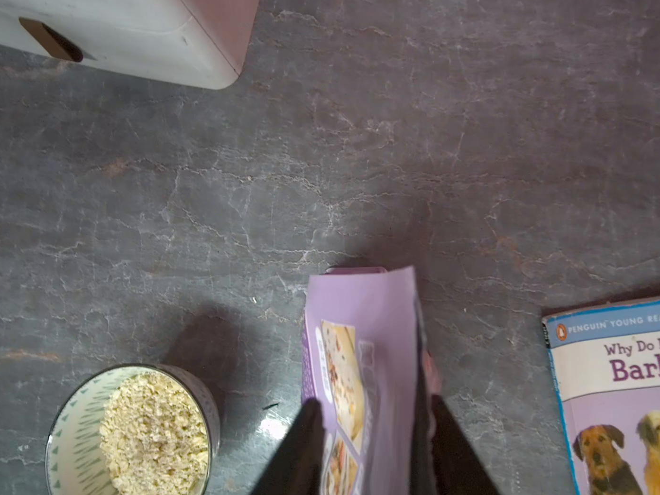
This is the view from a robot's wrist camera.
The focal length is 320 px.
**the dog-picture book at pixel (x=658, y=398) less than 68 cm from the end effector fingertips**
Yes.

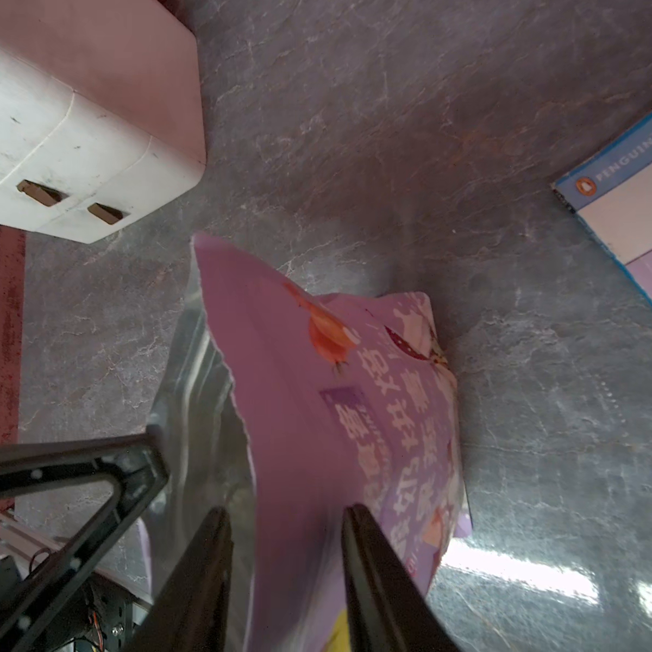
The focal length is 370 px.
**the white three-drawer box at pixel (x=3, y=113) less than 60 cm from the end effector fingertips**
Yes.

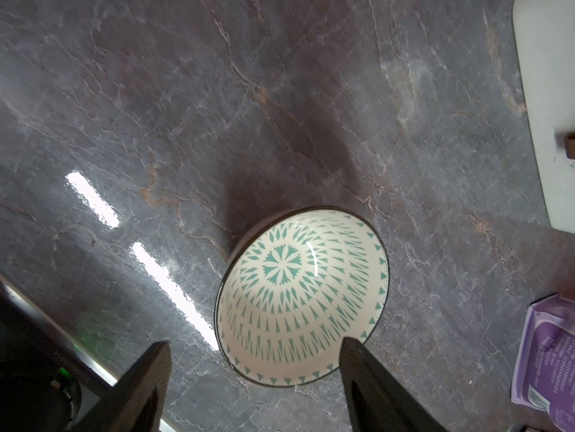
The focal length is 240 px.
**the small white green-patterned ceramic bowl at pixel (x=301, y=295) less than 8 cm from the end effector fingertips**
No.

